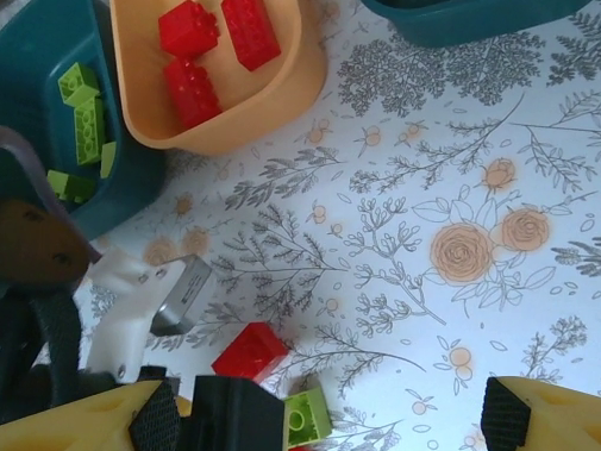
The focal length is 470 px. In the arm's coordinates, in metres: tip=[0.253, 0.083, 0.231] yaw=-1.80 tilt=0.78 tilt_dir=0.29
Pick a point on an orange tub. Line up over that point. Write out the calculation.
Orange tub: pixel (287, 94)
Spot straight below the gripper: (486, 348)
Gap right in the image ≈ -0.112 m
Gap up in the image ≈ 0.175 m
Image right, in the arm's axes = (cos(yaw), sin(yaw)) = (cos(-1.80), sin(-1.80)) = (-0.227, -0.974)
Image up, in the arm's axes = (-sin(yaw), cos(yaw)) = (0.974, -0.227)
Move = gap right · image right + gap up · image up = -0.112 · (-0.227, -0.974) + 0.175 · (0.974, -0.227) = (0.196, 0.069) m
Target = tip + move = (0.253, 0.083) + (0.196, 0.069) = (0.449, 0.152) m
Distance to move = √(0.196² + 0.069²) = 0.208 m
Lined up before the move (within 0.02 m)? 0.208 ≥ 0.02, so no
